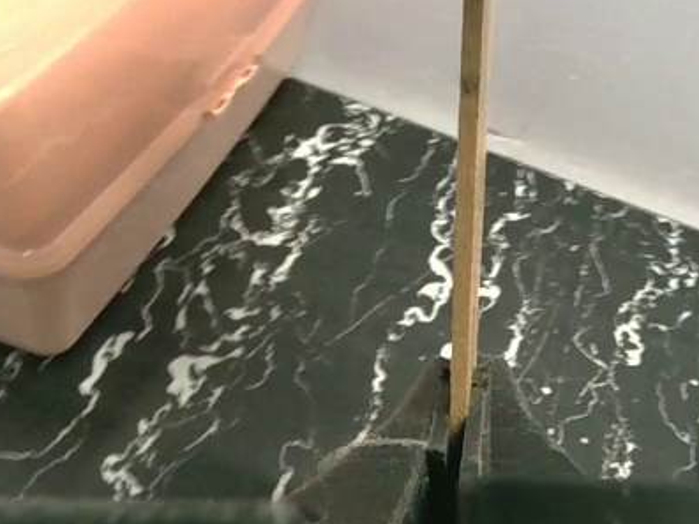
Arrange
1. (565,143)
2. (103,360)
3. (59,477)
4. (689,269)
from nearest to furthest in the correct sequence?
(59,477), (103,360), (689,269), (565,143)

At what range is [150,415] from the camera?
0.523m

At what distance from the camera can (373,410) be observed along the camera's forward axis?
0.544 metres

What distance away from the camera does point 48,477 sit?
48.9 cm

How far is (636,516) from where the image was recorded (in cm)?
3.1

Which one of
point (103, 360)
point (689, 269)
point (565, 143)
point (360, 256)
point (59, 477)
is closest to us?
point (59, 477)

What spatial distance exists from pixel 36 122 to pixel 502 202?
41.5cm

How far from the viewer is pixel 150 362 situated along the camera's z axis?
1.804 ft

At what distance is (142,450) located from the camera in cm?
50.7

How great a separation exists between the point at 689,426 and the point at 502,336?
0.166m

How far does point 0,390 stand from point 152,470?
0.357 ft

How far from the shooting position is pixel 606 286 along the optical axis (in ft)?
2.148

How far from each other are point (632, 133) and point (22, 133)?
52.7 cm

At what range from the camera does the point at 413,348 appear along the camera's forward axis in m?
0.584

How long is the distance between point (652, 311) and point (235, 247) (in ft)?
1.170

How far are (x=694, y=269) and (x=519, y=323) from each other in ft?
0.679

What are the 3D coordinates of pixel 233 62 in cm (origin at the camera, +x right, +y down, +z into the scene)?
(-8.0, -14.4, 58.4)

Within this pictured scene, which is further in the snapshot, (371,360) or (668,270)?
(668,270)

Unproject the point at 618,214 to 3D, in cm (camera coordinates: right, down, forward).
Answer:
(26.5, -4.8, 72.4)

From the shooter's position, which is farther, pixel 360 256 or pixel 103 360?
pixel 360 256

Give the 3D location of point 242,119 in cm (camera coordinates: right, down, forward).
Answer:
(-8.5, -11.9, 67.3)

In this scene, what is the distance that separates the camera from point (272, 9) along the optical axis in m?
0.636
